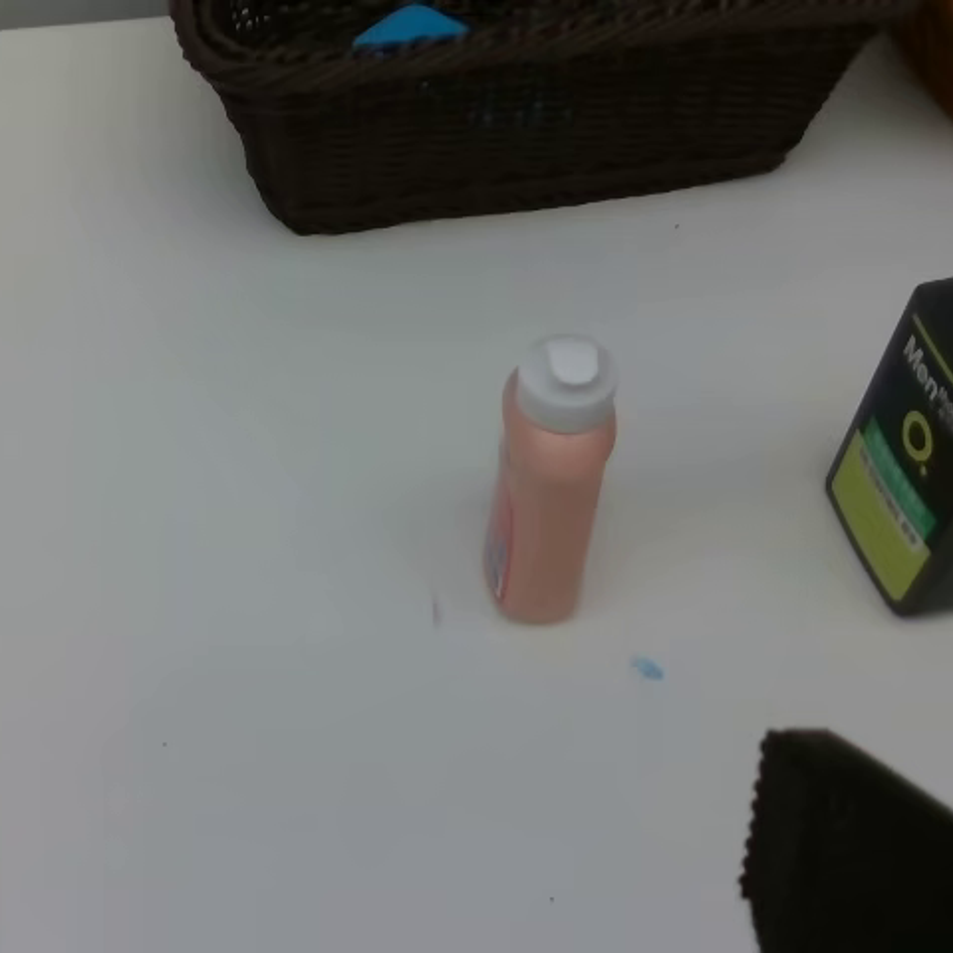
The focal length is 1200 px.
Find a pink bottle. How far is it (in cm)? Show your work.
Location: (552, 487)
Endpoints: (497, 473), (600, 485)
Span in pixels = √((600 - 497)² + (485 - 473)²) = 104 px
Physical span ≈ 3.2 cm
Depth = focal length × physical span / span in pixels = 1200 × 3.2 / 104 = 36.9 cm
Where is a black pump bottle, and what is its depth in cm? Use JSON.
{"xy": [906, 479], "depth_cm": 38.9}
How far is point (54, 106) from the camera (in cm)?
63.8
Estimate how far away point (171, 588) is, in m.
0.439
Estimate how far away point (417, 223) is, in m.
0.568
